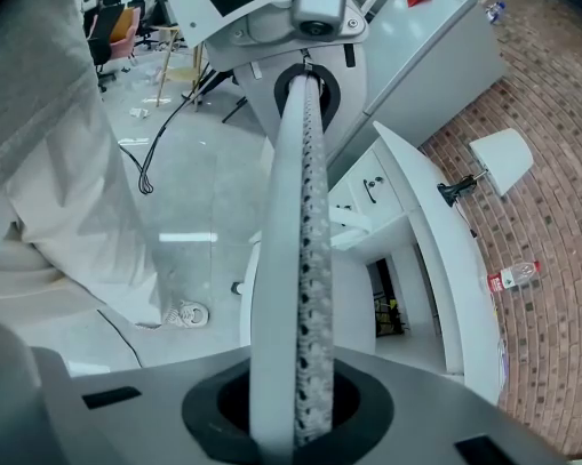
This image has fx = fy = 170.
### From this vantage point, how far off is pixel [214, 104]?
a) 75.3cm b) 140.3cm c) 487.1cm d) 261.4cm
b) 140.3cm

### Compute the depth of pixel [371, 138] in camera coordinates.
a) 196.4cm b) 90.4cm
b) 90.4cm

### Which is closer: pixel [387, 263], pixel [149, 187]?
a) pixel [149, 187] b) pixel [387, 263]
a) pixel [149, 187]

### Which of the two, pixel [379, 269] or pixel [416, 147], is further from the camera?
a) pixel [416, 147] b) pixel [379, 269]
b) pixel [379, 269]

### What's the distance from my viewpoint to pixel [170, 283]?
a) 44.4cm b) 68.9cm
b) 68.9cm

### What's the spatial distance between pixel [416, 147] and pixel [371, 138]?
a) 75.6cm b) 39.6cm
b) 39.6cm

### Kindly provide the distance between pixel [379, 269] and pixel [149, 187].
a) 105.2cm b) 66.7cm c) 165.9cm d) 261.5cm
c) 165.9cm

